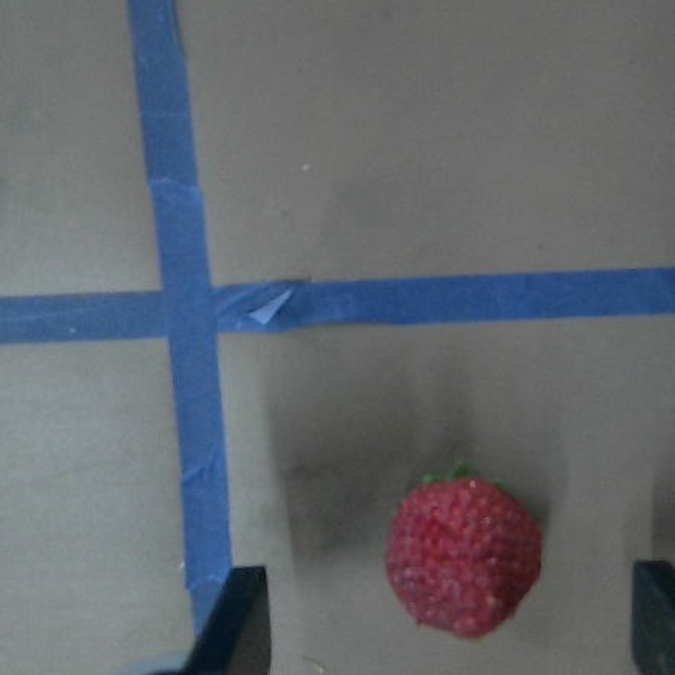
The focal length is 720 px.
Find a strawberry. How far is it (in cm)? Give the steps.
Pixel: (464, 546)
Opposite edges: (414, 618), (503, 491)
Apparent span = √((503 - 414)² + (618 - 491)²) = 155 px
Actual span ≈ 3.1 cm
Distance = focal length × actual span / apparent span = 720 × 3.1 / 155 = 14.4 cm
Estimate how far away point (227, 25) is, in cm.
13.8
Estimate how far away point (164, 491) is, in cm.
15.7
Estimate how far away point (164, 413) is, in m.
0.153
